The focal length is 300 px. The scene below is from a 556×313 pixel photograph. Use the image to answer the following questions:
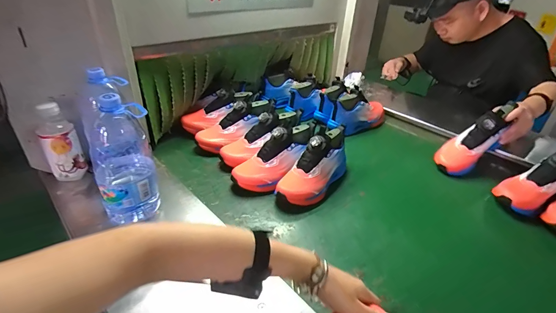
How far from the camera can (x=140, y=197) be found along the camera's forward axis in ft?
1.870

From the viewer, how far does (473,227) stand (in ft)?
2.229

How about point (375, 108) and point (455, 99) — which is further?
point (455, 99)

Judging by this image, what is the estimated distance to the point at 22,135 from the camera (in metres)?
0.642

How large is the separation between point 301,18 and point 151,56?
0.568 meters

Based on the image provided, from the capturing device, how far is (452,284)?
0.574m

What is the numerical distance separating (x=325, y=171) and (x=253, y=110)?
293 millimetres

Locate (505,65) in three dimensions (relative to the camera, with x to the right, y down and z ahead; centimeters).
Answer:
(84.7, -33.7, 112.8)

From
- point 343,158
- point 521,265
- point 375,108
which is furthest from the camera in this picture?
point 375,108

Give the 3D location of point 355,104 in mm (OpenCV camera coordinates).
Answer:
(251, -169, 987)

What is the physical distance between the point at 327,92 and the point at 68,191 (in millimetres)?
792

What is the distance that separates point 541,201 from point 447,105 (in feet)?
2.104

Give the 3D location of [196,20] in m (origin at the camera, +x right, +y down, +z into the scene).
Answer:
(-0.211, -0.353, 0.788)

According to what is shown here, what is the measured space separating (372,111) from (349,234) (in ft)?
1.740

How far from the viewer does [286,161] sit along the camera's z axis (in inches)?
29.69

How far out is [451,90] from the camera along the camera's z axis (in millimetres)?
1232

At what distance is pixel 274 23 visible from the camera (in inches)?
40.22

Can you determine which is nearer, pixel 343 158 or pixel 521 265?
pixel 521 265

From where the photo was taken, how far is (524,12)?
59.44 inches

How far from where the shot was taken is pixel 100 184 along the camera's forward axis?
547mm

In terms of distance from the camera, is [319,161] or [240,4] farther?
[240,4]

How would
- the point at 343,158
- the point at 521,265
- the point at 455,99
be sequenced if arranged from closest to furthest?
the point at 521,265 → the point at 343,158 → the point at 455,99

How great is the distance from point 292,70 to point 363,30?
1.104 ft
